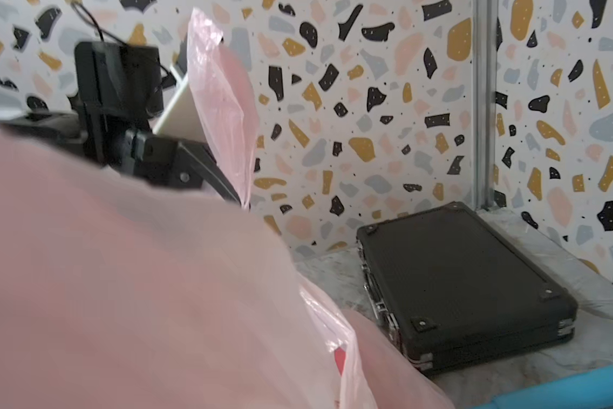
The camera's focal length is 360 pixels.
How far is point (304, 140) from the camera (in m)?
0.728
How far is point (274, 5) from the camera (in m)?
0.629
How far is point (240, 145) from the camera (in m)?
0.254
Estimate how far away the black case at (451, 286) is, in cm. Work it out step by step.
Physical span ≈ 22.0 cm
Edge pixels: (373, 307), (535, 265)
Span in the image = √((535 − 373)² + (307 − 265)²) = 167 px
Distance from the camera = focal length × physical span / span in the image = 360 × 22.0 / 167 = 47.4 cm
